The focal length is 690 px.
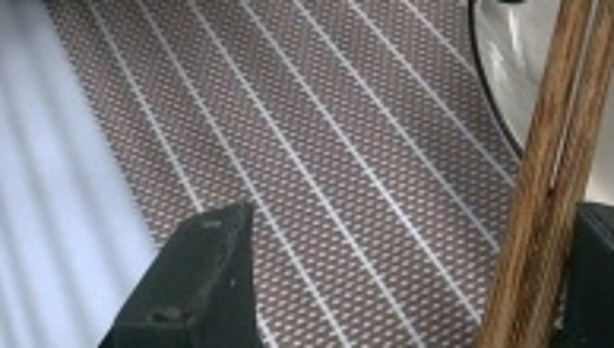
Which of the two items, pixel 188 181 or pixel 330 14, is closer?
pixel 188 181

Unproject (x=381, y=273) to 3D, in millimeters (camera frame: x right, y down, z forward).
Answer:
(16, 21, 145)

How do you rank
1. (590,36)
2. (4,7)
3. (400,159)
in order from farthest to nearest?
(4,7) > (400,159) > (590,36)

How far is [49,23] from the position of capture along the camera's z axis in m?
0.209

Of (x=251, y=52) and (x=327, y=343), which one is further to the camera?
(x=251, y=52)

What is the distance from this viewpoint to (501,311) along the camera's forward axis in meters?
0.096

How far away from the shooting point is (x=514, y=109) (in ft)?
0.410

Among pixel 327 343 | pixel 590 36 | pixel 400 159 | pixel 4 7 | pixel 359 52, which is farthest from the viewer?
pixel 4 7

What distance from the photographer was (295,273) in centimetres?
14.8

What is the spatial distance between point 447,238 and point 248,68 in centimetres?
7.4

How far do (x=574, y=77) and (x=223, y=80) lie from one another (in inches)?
4.05

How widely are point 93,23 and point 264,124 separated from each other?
68mm

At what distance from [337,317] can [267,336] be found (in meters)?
0.015

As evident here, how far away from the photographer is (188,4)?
206mm

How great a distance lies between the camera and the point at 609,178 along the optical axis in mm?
141

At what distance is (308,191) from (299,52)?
46 mm

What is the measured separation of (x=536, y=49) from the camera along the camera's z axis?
0.154 m

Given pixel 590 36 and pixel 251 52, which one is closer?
pixel 590 36

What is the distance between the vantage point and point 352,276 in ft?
0.478

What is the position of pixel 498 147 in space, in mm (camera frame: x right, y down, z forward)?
(45, -6, 160)

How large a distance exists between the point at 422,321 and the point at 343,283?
0.019 m

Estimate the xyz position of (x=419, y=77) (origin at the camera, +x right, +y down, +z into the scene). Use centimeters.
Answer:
(2.9, -2.5, 17.7)

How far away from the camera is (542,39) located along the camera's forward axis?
157 millimetres
